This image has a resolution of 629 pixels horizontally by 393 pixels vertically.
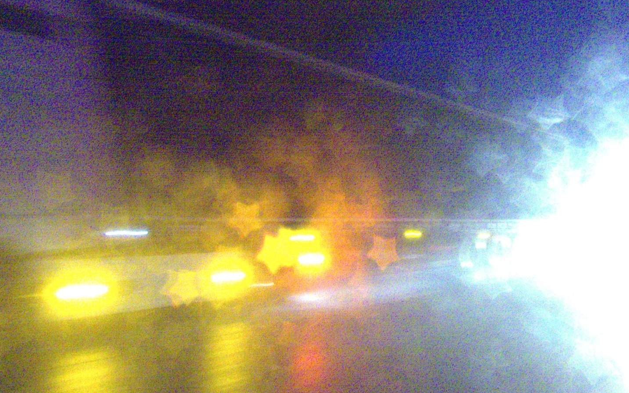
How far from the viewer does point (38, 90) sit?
498 centimetres

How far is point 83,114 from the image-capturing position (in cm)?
524

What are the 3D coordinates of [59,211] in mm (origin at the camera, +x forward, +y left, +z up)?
(5032, 2897, -169)

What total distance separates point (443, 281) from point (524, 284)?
64.8 inches

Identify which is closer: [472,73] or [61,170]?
[472,73]

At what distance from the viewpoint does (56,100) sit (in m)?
5.08

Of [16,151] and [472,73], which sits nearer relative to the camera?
[472,73]

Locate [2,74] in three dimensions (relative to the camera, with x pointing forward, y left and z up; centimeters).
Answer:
(479, 334, 126)

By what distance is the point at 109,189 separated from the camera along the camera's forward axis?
5.41 m

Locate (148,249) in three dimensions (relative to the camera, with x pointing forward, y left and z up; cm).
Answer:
(583, 221, -68)

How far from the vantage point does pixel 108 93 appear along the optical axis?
5.42 meters

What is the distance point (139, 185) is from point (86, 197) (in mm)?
624

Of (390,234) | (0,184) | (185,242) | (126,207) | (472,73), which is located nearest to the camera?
(472,73)

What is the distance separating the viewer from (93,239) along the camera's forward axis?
5.22 metres

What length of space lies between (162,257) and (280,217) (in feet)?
6.13

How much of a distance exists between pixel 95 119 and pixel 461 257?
7.60m

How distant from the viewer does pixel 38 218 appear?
193 inches

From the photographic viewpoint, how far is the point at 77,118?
519cm

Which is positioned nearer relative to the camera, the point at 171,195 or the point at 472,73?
the point at 472,73

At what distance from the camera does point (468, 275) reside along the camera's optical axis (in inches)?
398

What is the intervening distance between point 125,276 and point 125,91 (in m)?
2.22

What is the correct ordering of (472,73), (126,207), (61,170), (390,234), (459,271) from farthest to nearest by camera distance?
1. (459,271)
2. (390,234)
3. (126,207)
4. (61,170)
5. (472,73)

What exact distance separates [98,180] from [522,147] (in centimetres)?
1085
